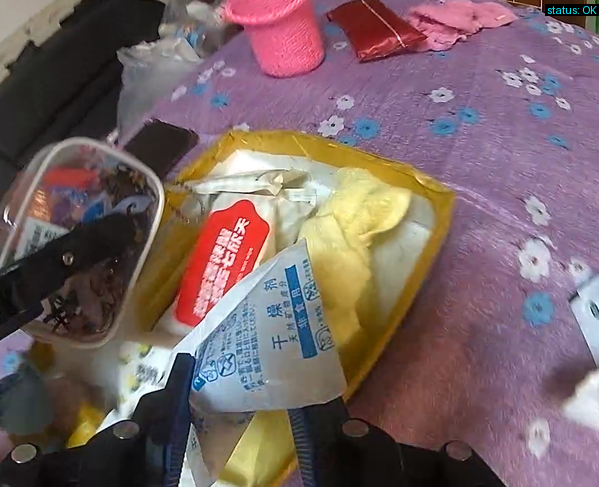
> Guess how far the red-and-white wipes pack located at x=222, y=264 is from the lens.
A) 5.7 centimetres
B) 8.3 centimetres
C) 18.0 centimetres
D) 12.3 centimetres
C) 18.0 centimetres
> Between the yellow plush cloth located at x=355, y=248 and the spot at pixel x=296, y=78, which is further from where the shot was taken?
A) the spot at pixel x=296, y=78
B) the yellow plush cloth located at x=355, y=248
A) the spot at pixel x=296, y=78
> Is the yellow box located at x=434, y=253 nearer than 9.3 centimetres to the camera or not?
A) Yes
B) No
B) No
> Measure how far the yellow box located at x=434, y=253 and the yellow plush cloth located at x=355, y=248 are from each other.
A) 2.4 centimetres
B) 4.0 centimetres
B) 4.0 centimetres
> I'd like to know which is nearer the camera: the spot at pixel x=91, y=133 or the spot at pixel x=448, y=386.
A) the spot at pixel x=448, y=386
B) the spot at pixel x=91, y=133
A) the spot at pixel x=448, y=386
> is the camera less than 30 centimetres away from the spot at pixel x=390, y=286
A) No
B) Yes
B) Yes
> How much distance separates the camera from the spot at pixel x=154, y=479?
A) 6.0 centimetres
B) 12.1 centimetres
A) 6.0 centimetres
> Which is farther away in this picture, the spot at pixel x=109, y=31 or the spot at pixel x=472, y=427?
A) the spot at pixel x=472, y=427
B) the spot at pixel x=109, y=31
B) the spot at pixel x=109, y=31
